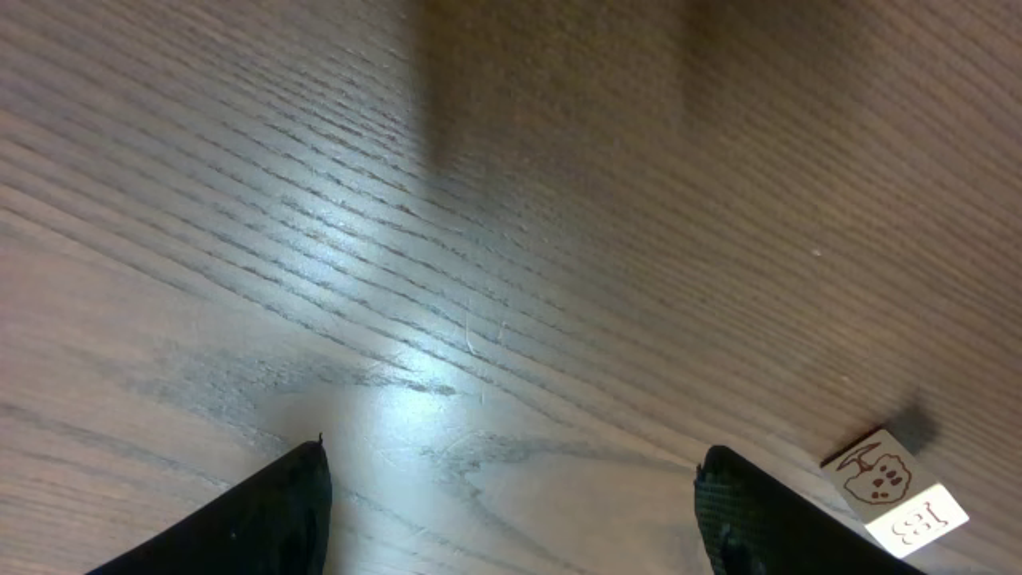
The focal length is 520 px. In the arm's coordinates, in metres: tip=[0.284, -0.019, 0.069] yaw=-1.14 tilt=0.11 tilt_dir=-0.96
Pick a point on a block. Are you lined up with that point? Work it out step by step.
Block: at (899, 500)
Going straight down, the gripper lands at: (486, 286)
Offset right in the picture: about 0.149 m
Offset up in the picture: about -0.077 m
Picture right, in the arm's axes = (cos(yaw), sin(yaw)) = (cos(-1.14), sin(-1.14)) = (0.418, -0.909)
Picture up, in the arm's axes = (-sin(yaw), cos(yaw)) = (0.909, 0.418)
Move = offset right * picture right + offset up * picture up = 0.149 * (0.418, -0.909) + (-0.077) * (0.909, 0.418) = (-0.008, -0.168) m
New position = tip + move = (0.284, -0.019) + (-0.008, -0.168) = (0.276, -0.187) m
Length of the move = sqrt((-0.008)^2 + (-0.168)^2) = 0.168 m
Lined up (within 0.02 m)? 0.168 >= 0.02, so no
